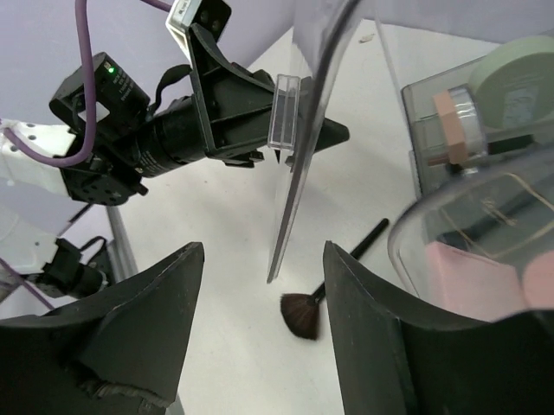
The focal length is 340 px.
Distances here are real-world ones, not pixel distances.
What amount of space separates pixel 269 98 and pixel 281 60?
2.076 ft

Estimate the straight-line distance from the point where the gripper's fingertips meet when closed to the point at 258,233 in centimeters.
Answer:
40.2

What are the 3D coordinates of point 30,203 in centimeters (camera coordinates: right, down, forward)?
(-60.0, -2.2, 81.6)

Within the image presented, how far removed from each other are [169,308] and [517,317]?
9.2 centimetres

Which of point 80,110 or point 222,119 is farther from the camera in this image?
point 80,110

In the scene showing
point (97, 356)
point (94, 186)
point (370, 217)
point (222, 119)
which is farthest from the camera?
point (370, 217)

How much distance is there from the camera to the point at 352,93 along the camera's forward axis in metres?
0.621

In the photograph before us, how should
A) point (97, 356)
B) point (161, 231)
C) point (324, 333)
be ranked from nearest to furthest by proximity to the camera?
point (97, 356) → point (324, 333) → point (161, 231)

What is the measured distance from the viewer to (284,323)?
1.454 ft

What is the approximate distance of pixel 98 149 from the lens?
325mm

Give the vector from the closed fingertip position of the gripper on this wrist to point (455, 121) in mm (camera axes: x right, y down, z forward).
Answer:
(152, -91, 126)

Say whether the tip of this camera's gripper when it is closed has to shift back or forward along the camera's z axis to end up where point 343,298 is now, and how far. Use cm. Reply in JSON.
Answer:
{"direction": "back", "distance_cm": 3.9}

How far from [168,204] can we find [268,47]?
50.7 centimetres

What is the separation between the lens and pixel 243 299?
49.5 centimetres

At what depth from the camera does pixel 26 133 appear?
34.3 centimetres

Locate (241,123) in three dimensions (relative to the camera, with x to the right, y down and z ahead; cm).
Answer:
(-2.6, -6.6, 25.1)

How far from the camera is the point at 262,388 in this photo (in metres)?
0.410

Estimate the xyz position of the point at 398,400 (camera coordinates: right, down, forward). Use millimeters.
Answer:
(24, 38, 67)

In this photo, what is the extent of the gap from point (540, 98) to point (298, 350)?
35.3cm

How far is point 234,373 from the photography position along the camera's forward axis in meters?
0.439

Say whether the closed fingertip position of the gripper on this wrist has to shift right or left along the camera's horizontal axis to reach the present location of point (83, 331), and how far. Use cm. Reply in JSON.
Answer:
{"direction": "left", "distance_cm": 2.8}

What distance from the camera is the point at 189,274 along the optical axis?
0.416ft

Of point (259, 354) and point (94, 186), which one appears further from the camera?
point (259, 354)

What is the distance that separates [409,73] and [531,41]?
1.100 feet

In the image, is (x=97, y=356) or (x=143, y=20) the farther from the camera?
(x=143, y=20)

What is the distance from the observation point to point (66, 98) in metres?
0.273

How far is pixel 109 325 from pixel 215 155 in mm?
196
